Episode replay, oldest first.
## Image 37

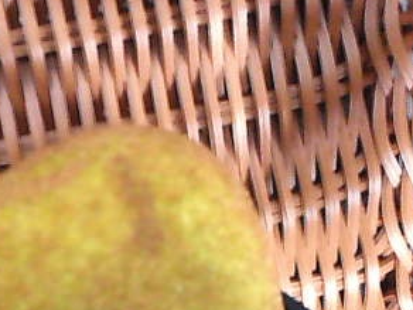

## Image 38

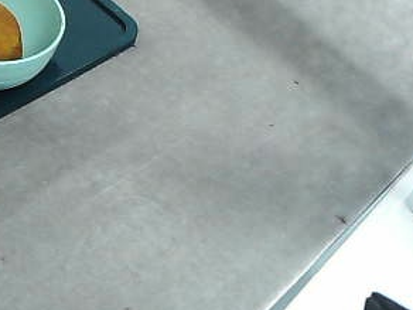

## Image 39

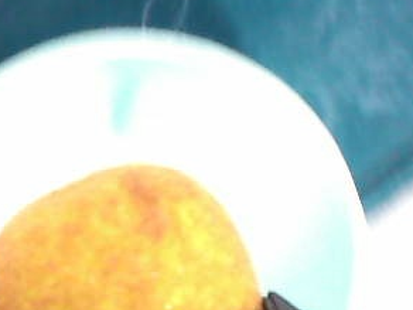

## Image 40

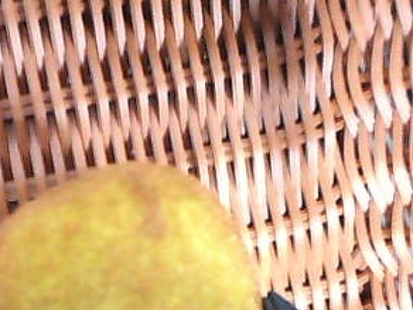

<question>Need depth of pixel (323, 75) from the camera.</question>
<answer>177 mm.</answer>
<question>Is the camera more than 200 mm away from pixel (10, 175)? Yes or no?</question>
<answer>No.</answer>
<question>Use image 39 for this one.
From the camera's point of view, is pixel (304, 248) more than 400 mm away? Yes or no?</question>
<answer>No.</answer>
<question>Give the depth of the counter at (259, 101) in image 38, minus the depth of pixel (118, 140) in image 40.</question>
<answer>448 mm.</answer>
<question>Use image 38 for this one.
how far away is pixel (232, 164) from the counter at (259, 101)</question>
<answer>91 mm.</answer>
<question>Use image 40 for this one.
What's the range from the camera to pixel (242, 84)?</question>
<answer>174 mm.</answer>
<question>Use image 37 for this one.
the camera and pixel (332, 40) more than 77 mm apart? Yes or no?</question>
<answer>Yes.</answer>
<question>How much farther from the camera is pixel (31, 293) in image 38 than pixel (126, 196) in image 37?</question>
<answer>329 mm.</answer>
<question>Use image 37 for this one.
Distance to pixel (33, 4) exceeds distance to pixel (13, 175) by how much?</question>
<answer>26 mm.</answer>
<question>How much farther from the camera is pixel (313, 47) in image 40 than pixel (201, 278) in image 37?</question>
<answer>83 mm.</answer>
